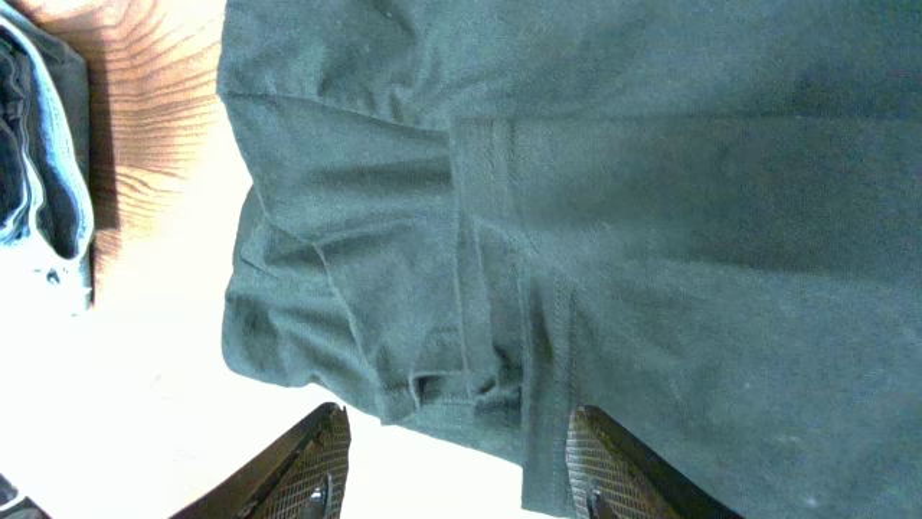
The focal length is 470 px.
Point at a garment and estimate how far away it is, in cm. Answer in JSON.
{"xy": [46, 209], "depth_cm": 33.9}
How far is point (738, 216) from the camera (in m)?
0.154
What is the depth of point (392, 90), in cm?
19.9
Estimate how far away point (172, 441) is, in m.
0.385
